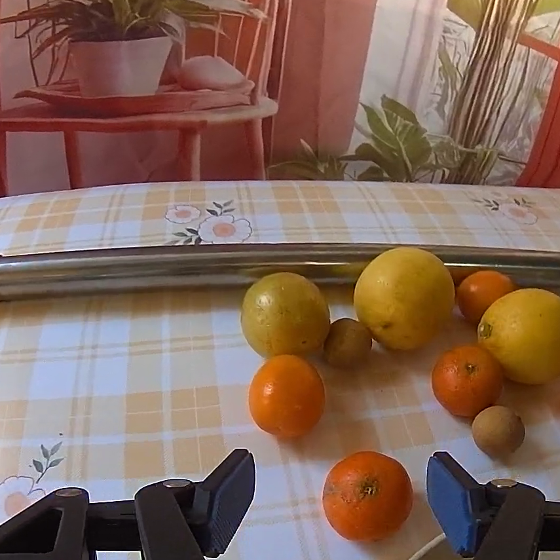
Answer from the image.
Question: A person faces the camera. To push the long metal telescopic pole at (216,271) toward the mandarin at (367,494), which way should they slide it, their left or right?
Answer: left

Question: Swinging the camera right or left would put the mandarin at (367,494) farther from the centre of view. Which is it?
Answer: left

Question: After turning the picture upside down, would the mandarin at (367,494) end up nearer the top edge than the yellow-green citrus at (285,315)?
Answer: yes

